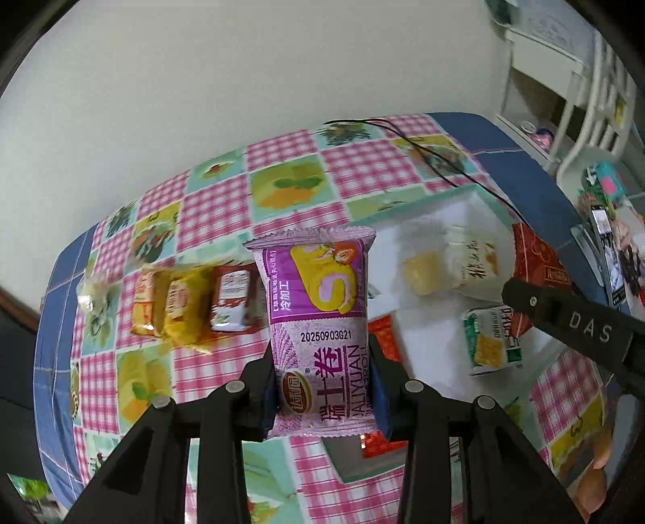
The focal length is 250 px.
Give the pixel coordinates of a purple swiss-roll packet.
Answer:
(319, 323)

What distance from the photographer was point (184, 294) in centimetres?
22.8

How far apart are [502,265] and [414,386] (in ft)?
0.808

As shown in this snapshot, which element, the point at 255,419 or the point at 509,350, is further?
the point at 509,350

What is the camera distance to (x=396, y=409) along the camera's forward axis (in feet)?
0.234

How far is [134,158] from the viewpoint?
1.155ft

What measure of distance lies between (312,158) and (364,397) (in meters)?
0.363

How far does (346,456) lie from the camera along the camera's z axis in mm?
174

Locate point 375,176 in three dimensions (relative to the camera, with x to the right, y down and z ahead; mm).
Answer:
(75, -142, 326)

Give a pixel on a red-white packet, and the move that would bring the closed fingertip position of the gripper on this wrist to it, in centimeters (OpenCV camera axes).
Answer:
(230,300), offset (-9.3, -1.0, 11.0)

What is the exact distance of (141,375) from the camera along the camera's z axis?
9.25 inches

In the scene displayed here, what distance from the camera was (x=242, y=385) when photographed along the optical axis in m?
0.079

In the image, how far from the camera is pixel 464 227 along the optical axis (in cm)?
26.8

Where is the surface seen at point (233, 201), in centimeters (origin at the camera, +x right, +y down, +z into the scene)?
(-13.1, -11.3, 34.1)

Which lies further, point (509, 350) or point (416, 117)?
point (416, 117)

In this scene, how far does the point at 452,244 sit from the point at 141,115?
54.8 centimetres

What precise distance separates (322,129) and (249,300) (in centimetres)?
34.8

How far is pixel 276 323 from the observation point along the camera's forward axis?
95 mm

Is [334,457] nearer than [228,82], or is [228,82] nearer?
[334,457]
